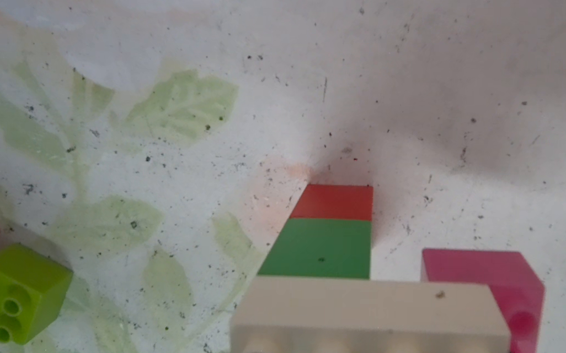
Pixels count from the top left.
A string stretched from pixel [450, 180] to pixel [208, 259] would measure 0.123 meters.
In this photo, of pixel [450, 180] and pixel [19, 190], the more distant one is pixel [19, 190].
The actual distance between pixel [288, 100] and pixel [35, 164] is close to 0.125 meters.
The picture puts pixel [35, 164] at a depth of 0.205 meters.
